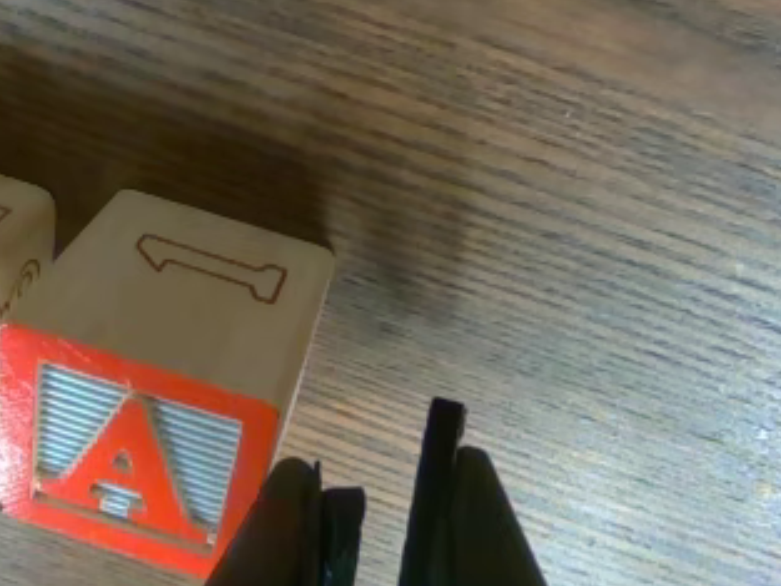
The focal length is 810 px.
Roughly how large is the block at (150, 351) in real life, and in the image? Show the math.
Physical span ≈ 4.1 cm
Edge pixels: (93, 541), (194, 210)
Span in pixels = √((194 − 93)² + (541 − 210)²) = 346 px
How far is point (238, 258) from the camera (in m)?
0.098
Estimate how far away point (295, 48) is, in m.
0.093
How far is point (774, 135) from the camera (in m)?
0.088
